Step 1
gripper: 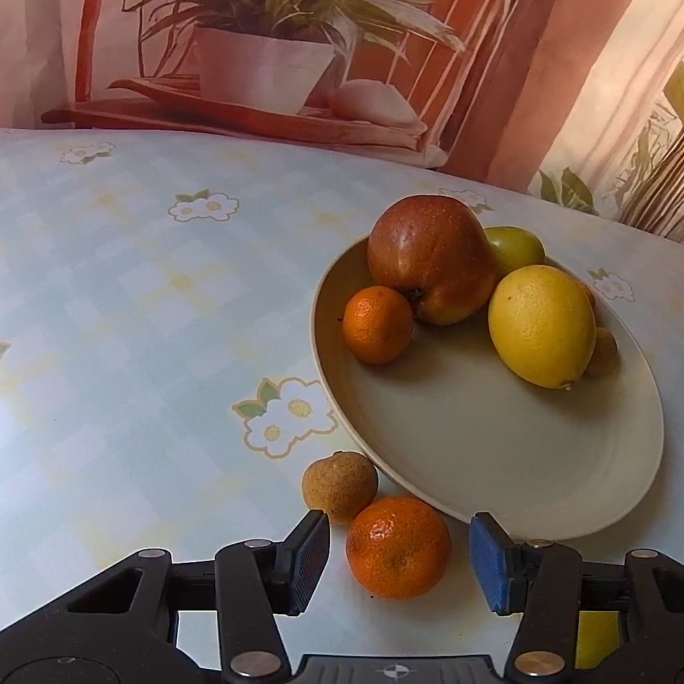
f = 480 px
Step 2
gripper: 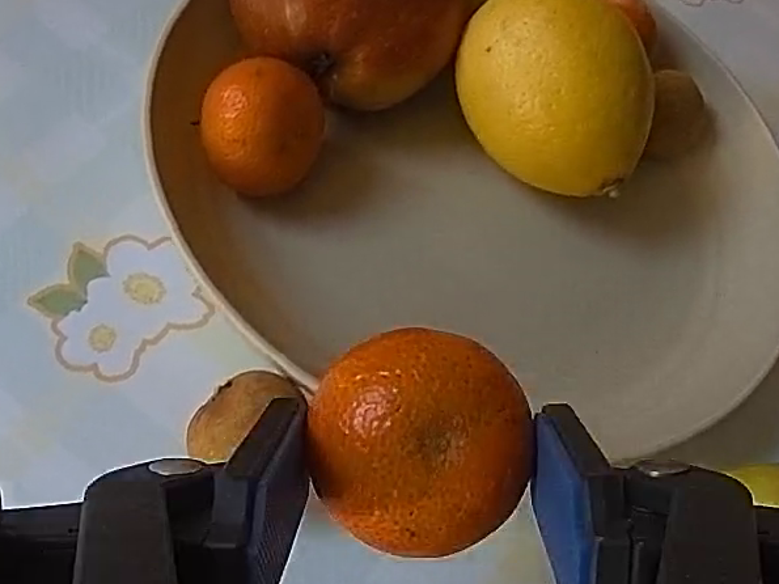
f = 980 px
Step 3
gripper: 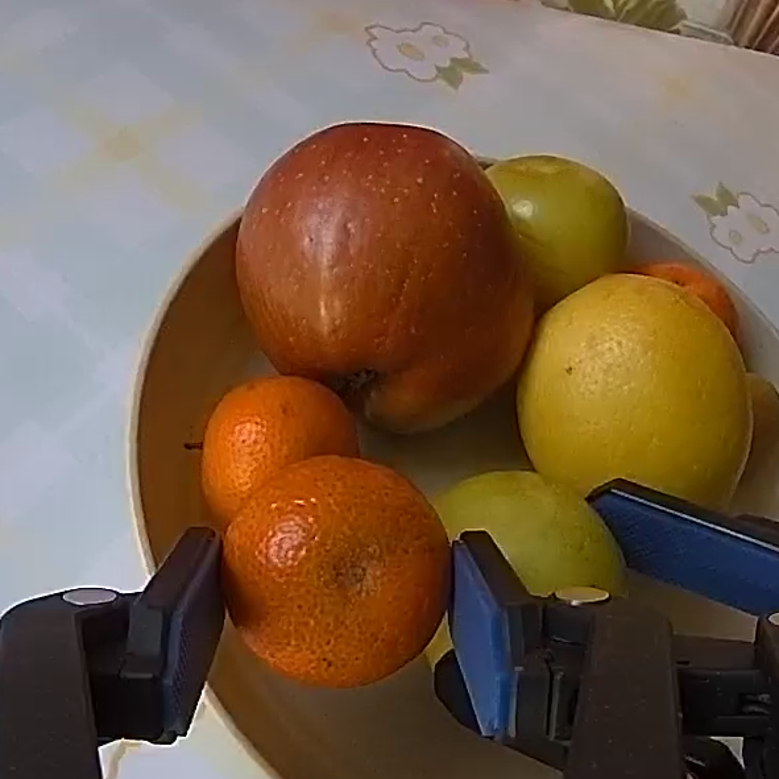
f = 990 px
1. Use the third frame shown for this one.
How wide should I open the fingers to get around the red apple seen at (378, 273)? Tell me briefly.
Close to 0.06 m.
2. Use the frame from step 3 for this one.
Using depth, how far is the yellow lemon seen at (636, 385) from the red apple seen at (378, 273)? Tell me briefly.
roughly 0.06 m
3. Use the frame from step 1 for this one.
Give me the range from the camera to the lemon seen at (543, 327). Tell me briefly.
Roughly 0.22 m from the viewpoint.
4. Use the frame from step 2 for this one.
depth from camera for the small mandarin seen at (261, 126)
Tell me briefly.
I'd estimate 0.24 m.
